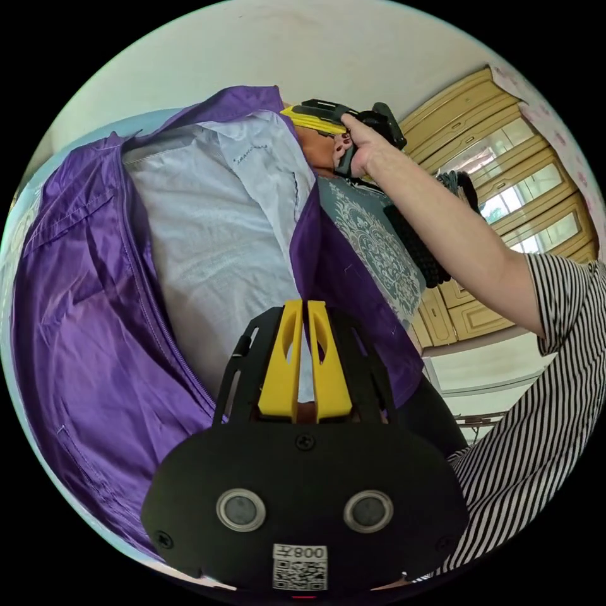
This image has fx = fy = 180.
Which one is more in the foreground, pixel (183, 416) or pixel (202, 322)?
pixel (183, 416)
Could you estimate how far pixel (367, 261) is from the camera? Use centimeters.
45.4
Depth of pixel (180, 310) from the viewer? Use centimeters.
19.3
Distance from pixel (180, 310) to pixel (183, 416)? Use centimeters.
12.8
Give the depth of pixel (457, 309) relative to the camera. Use centimeters.
129.7
So which is further, pixel (464, 322) or pixel (286, 286)?
pixel (464, 322)
Distance between pixel (457, 309) and pixel (202, 322) please
Use centimeters.
190.9
